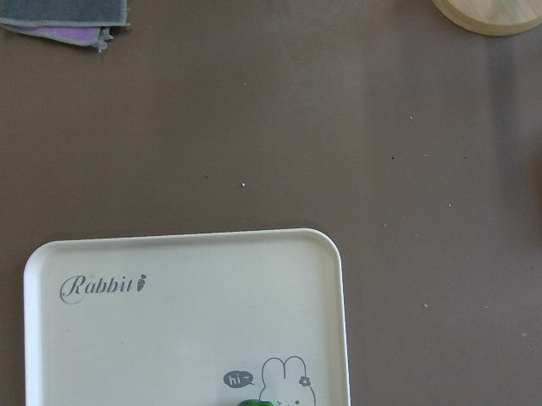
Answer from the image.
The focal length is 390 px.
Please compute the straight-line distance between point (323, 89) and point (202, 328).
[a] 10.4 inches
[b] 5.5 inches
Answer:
[a]
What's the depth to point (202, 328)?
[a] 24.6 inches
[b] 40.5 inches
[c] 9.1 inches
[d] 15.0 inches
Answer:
[d]
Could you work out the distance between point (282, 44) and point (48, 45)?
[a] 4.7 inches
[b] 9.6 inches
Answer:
[b]
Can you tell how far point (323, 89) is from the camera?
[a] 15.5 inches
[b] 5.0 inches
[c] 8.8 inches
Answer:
[a]
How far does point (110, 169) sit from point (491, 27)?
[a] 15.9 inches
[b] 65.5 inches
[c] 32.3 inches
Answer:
[a]
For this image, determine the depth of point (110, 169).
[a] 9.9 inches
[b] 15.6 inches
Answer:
[b]
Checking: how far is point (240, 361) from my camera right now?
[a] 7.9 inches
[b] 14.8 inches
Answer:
[b]
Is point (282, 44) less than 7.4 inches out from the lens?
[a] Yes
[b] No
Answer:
[b]
